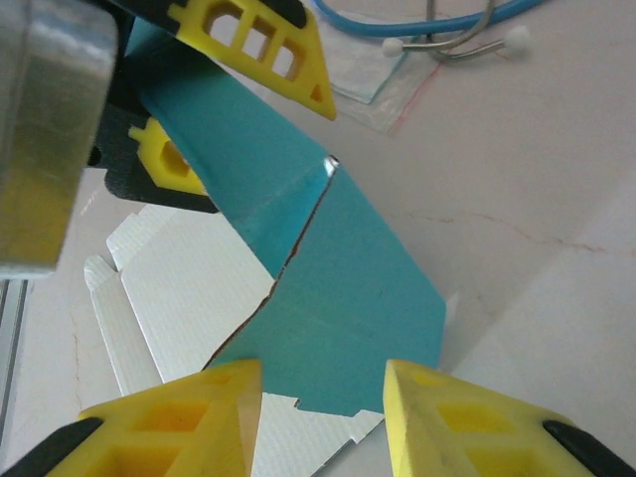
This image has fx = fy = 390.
What is the depth value of pixel (371, 243)? In mm, please. Number only.
Answer: 108
Quick check: how far is pixel (575, 243) from pixel (486, 168)? In mm, please. Number only.
Answer: 58
hey which is further back, pixel (115, 321) or pixel (575, 243)
Answer: pixel (115, 321)
Determine the distance from pixel (426, 114) to pixel (425, 306). In mm, please. Number only.
Answer: 133
